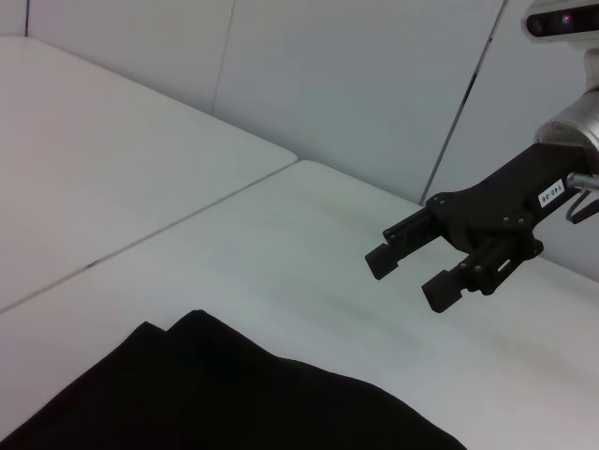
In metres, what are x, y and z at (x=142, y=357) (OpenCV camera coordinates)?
(-0.107, 0.092, 0.409)

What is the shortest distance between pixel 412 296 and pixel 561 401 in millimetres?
167

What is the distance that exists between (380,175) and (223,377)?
0.53 meters

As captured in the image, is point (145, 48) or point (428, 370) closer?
point (428, 370)

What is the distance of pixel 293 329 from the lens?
19.61 inches

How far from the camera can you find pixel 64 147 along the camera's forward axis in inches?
26.79

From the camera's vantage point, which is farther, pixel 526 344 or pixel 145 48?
pixel 145 48

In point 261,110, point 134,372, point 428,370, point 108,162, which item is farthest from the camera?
point 261,110

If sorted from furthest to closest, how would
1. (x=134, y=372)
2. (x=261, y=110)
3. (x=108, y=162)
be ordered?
1. (x=261, y=110)
2. (x=108, y=162)
3. (x=134, y=372)

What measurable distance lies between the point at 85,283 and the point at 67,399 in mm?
129

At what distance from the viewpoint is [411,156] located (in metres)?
0.84

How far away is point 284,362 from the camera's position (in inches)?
17.21

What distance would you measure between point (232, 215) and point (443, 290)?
0.32 metres

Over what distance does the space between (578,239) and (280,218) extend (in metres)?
0.42

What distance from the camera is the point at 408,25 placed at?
0.79 metres

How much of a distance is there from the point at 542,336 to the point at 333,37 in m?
0.49

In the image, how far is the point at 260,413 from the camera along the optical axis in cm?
39.4

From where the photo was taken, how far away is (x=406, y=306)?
585 millimetres

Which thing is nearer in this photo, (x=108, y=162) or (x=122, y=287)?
(x=122, y=287)

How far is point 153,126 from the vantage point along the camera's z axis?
0.82 meters

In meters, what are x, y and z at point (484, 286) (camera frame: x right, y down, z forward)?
(0.128, 0.039, 0.384)

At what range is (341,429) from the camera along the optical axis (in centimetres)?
39.6

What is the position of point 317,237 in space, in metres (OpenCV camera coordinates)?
(0.029, 0.011, 0.665)
